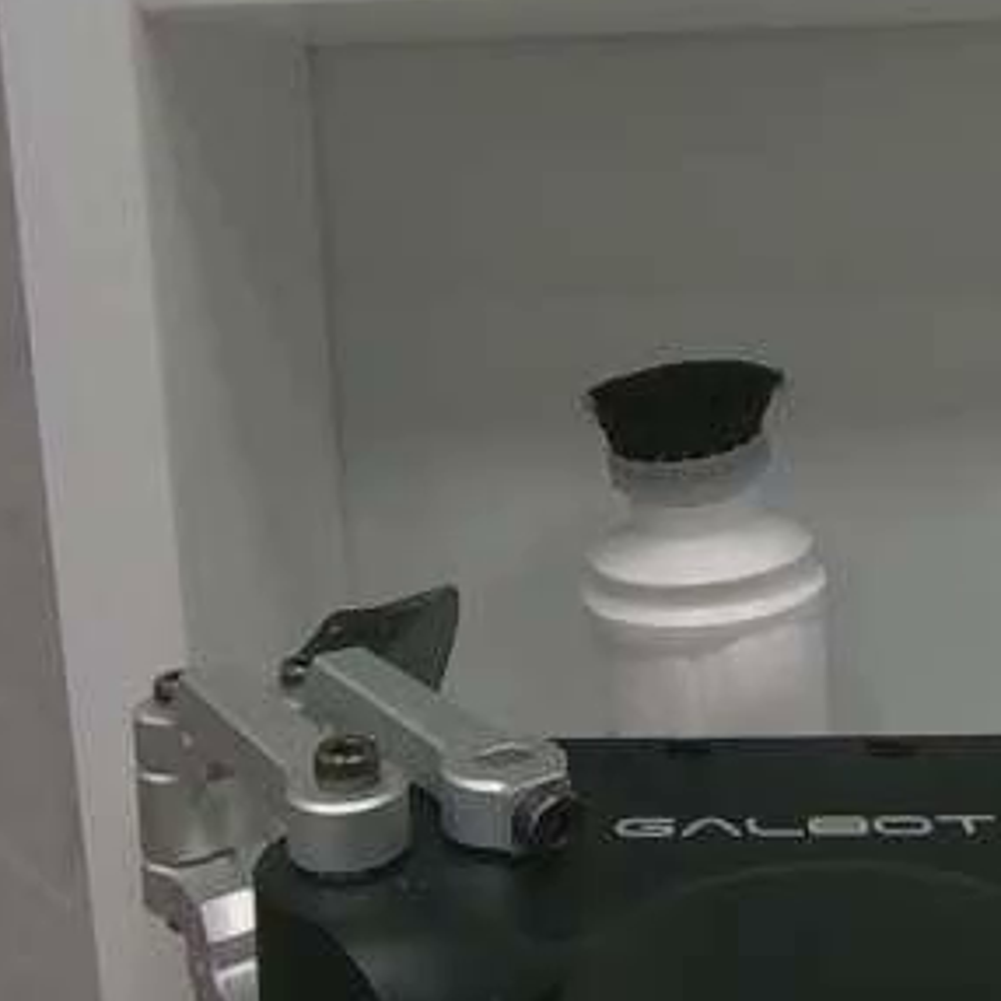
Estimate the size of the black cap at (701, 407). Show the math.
Physical size ≈ 2.8 cm
Edges: (605, 427), (776, 393)
Size in pixels = sqrt((776 - 605)^2 + (427 - 393)^2) = 174 px
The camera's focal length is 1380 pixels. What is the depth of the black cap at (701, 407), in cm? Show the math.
Depth = focal length * physical size / size in pixels = 1380 * 2.8 / 174 = 22.2 cm
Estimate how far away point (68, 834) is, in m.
0.291
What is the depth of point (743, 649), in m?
0.208
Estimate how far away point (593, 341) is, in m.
0.277
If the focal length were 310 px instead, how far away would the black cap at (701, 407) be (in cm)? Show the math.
Depth = focal length * physical size / size in pixels = 310 * 2.8 / 174 = 5.0 cm
